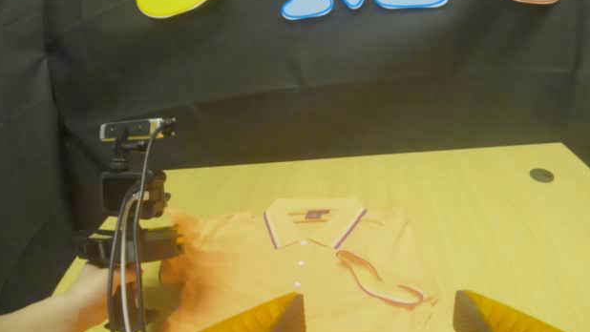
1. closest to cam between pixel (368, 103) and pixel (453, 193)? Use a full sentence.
The nearer to the camera, of pixel (368, 103) and pixel (453, 193), is pixel (453, 193).
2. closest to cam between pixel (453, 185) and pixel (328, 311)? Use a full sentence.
The nearer to the camera, of pixel (453, 185) and pixel (328, 311), is pixel (328, 311).
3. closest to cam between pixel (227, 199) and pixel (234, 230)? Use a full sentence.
The nearer to the camera, of pixel (227, 199) and pixel (234, 230), is pixel (234, 230).
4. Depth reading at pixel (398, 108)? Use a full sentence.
Along the camera's viewing axis, pixel (398, 108) is 24.6 inches out.
